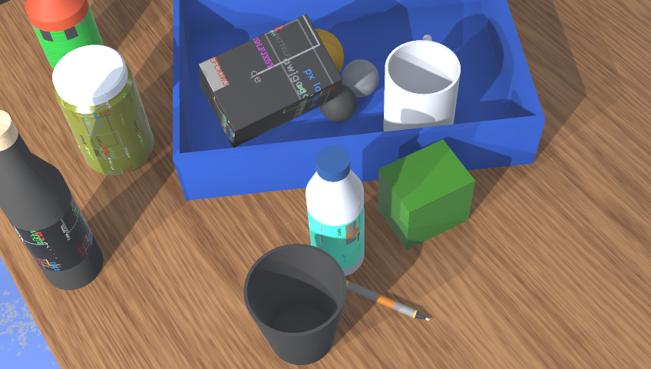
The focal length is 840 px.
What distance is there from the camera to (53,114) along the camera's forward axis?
0.983 meters

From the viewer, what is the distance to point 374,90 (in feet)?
3.156

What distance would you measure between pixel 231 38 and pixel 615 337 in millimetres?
563

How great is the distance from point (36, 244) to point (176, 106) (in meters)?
0.207

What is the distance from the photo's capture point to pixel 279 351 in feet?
2.522

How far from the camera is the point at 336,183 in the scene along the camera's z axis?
73.4 cm

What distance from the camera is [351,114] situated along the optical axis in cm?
93.7

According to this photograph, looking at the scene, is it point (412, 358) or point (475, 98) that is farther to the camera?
point (475, 98)

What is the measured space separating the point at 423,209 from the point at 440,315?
4.14 inches

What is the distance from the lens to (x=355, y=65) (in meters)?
0.947

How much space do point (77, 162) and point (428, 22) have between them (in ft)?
1.485

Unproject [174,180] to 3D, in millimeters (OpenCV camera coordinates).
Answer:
(-166, -5, 923)

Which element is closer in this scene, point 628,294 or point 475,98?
point 628,294

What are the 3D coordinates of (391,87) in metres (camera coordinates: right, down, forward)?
(0.068, -0.099, 0.859)

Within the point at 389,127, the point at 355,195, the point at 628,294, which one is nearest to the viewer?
the point at 355,195

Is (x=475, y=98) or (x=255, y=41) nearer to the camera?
(x=255, y=41)

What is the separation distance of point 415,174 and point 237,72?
20.5 centimetres

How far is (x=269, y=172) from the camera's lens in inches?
34.65

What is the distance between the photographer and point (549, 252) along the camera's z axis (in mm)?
853

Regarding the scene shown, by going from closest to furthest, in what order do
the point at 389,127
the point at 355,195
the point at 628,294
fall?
the point at 355,195 < the point at 628,294 < the point at 389,127

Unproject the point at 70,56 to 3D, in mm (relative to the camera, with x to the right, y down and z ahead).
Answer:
(-260, -130, 853)

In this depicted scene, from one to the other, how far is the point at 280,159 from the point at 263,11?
0.837ft

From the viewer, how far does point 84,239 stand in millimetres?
812
